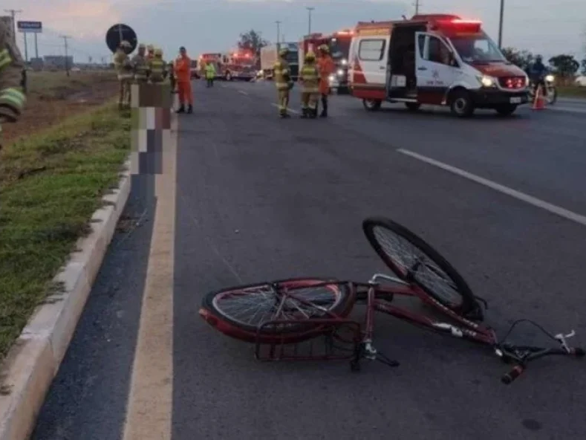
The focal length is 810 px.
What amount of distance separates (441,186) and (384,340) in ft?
16.5

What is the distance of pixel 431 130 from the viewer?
53.7 ft

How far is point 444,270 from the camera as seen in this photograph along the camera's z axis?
4.07 meters

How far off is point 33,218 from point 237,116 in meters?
14.1

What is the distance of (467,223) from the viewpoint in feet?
22.9

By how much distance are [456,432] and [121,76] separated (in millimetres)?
17491

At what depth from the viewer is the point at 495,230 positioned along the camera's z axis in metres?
6.68

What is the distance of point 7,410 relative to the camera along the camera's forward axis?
116 inches

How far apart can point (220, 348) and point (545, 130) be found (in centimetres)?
1374

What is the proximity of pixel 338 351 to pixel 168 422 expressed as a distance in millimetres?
994

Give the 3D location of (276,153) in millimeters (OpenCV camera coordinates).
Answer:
(-247, -1004, 12162)

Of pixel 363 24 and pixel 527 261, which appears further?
pixel 363 24

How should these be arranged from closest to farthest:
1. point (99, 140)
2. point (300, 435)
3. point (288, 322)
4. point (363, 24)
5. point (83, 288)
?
point (300, 435)
point (288, 322)
point (83, 288)
point (99, 140)
point (363, 24)

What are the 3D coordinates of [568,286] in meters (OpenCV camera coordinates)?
(1.73, 0.42, 5.07)

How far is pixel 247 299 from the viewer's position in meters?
4.22

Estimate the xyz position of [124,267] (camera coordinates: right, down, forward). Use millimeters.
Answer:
(-1150, 327, 5481)

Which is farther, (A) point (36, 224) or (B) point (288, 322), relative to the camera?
(A) point (36, 224)

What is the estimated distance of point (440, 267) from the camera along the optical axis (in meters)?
4.10

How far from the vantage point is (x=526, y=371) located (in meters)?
3.75

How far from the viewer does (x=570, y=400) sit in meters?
3.47

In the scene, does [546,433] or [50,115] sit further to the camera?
[50,115]

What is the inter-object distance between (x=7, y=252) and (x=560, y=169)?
7.41m

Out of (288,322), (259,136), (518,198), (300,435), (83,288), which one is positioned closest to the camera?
(300,435)
